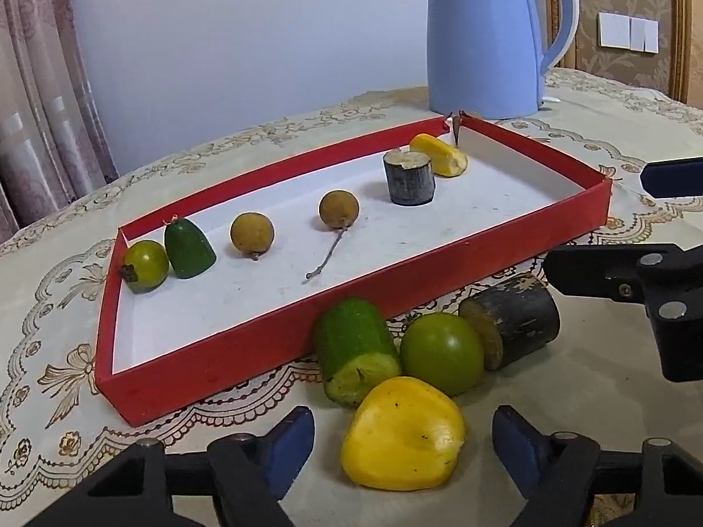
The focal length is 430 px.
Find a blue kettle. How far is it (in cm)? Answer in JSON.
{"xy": [488, 61], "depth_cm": 45.2}
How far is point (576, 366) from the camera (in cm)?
18.6
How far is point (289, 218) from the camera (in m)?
0.316
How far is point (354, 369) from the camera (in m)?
0.166
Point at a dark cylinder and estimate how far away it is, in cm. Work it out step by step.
Pixel: (514, 317)
Endpoints: (495, 285), (529, 353)
Span in pixels = √((529 - 495)² + (353 - 285)²) = 76 px
Real span ≈ 3.3 cm
Depth = focal length × real span / span in pixels = 430 × 3.3 / 76 = 18.7 cm
